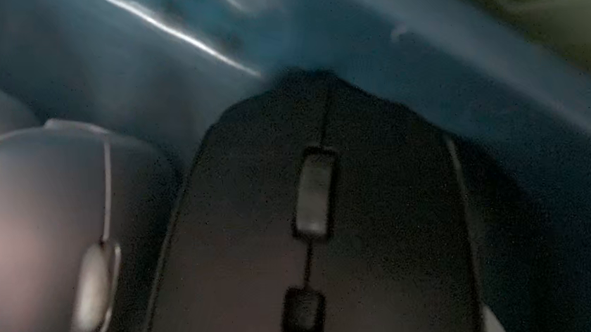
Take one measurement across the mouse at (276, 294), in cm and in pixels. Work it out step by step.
True size ≈ 4.9 cm
Endpoints: (151, 294), (479, 294)
Apparent size = 479 - 151 = 328 px
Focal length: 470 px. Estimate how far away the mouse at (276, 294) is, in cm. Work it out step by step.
Depth = focal length * true size / apparent size = 470 * 4.9 / 328 = 7.0 cm
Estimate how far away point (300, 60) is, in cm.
9.6
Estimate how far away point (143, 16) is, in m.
0.113
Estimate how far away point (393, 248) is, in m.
0.073
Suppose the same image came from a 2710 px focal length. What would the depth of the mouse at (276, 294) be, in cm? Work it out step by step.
Depth = focal length * true size / apparent size = 2710 * 4.9 / 328 = 40.5 cm
